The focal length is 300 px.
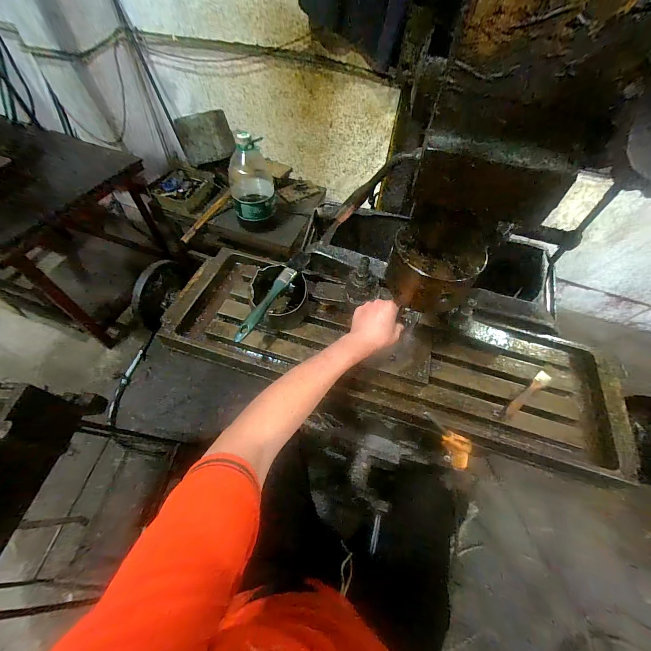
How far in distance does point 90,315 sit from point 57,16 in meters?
1.243

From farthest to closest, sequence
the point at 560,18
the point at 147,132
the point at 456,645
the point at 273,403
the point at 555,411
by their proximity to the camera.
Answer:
the point at 147,132, the point at 456,645, the point at 555,411, the point at 273,403, the point at 560,18

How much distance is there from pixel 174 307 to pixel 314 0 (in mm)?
1269

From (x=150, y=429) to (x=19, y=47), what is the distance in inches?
83.08

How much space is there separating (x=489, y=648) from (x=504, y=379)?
3.856 ft

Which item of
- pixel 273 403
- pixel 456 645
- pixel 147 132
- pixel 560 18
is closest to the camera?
pixel 560 18

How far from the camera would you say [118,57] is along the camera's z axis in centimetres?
141.8

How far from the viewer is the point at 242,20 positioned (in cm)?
121.8

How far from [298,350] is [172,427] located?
118.4cm

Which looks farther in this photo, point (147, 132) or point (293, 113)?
point (147, 132)

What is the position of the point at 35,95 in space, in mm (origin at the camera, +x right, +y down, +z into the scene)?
(-1727, -1370, 1818)

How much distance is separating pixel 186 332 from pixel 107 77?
1.666m

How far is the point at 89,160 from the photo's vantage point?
1.157 metres

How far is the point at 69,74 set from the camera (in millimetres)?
1456

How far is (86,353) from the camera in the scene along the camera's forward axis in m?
1.485

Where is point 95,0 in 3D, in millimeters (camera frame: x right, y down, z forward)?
(-966, -1366, 1275)

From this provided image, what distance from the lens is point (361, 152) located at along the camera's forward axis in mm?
1473

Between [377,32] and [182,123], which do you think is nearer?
[377,32]

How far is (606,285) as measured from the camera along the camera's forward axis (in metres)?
1.577

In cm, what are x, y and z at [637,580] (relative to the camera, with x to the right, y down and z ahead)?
(113.6, 93.1, 103.9)

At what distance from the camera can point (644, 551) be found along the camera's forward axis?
1.063m

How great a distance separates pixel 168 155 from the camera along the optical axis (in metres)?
1.832

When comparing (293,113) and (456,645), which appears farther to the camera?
(293,113)
